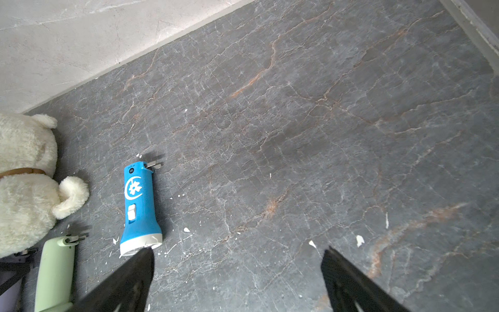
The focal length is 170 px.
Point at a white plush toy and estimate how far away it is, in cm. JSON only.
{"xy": [37, 200], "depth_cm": 26.0}
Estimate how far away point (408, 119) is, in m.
0.20
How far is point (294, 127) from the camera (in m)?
0.23
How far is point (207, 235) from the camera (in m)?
0.23
